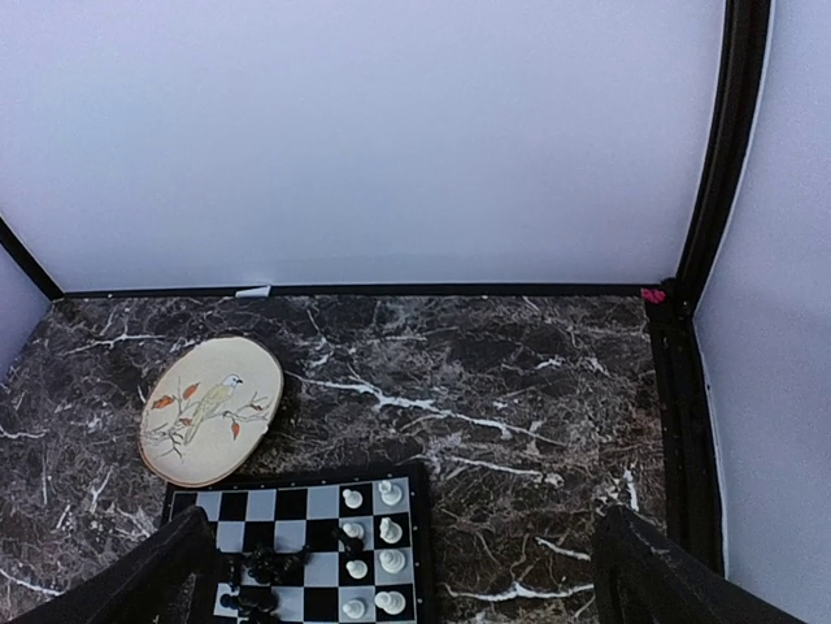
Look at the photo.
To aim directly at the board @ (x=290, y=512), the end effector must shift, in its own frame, down.
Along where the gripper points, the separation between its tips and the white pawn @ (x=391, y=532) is 0.163 metres.
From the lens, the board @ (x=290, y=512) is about 0.374 metres away.
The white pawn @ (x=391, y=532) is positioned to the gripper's left.
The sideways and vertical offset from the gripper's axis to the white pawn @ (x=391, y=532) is 0.011 metres to the left and 0.218 metres down.
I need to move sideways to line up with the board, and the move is 0.106 metres to the left.
